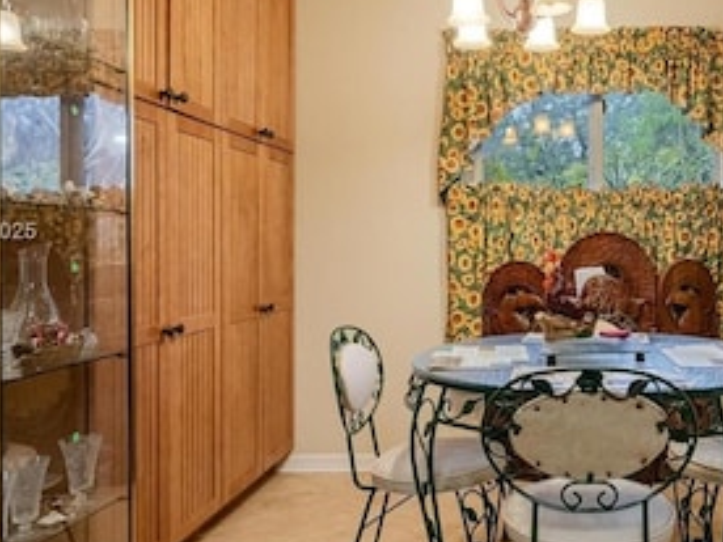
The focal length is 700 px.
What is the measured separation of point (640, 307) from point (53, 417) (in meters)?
2.27

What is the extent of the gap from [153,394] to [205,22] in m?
1.44

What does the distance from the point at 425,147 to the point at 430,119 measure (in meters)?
0.16

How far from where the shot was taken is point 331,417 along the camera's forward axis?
3.91 m

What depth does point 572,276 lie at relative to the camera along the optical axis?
314 centimetres

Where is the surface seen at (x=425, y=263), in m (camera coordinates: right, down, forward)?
(0.37, -0.05, 3.78)

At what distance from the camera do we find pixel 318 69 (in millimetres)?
3888

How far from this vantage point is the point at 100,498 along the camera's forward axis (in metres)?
2.21

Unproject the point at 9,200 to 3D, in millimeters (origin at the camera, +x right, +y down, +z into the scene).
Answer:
(-752, -168, 1836)

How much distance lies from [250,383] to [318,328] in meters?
0.59

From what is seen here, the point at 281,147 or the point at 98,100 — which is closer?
the point at 98,100

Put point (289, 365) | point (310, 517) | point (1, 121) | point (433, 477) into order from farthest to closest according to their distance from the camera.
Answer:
point (289, 365) → point (310, 517) → point (433, 477) → point (1, 121)

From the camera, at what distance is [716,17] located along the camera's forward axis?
11.1 feet

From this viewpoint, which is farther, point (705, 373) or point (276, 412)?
point (276, 412)

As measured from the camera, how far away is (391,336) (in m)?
3.84

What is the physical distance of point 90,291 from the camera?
2.17 m

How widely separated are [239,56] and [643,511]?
2538mm

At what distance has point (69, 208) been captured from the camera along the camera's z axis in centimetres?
210

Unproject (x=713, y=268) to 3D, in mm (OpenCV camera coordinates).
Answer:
(1829, -7, 3341)

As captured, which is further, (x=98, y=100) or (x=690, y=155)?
(x=690, y=155)

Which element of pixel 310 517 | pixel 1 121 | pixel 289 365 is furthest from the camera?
pixel 289 365

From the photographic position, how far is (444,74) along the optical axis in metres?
3.72

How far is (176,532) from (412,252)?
5.49 ft
